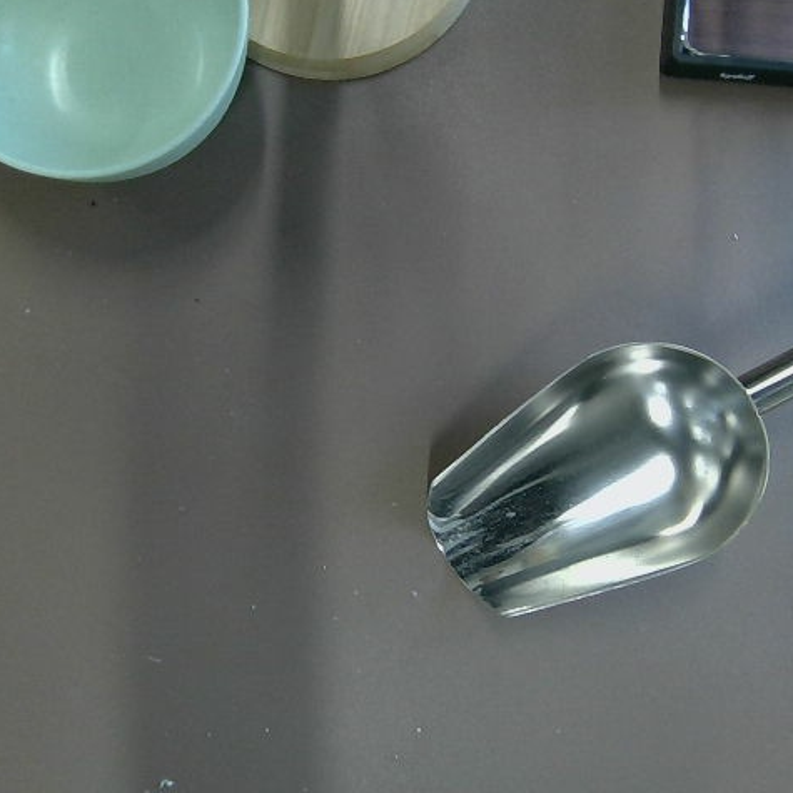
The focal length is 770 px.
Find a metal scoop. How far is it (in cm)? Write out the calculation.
Pixel: (605, 476)
Edge pixels: (672, 344), (735, 533)
Apparent span = √((735 − 672)² + (533 − 344)²) = 199 px
True span ≈ 8.3 cm
Depth = focal length × true span ÷ apparent span = 770 × 8.3 ÷ 199 = 32.1 cm
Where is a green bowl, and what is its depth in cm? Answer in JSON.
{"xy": [77, 69], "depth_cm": 34.7}
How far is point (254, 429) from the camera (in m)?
0.358
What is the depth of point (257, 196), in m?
0.359
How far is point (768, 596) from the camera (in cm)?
36.2
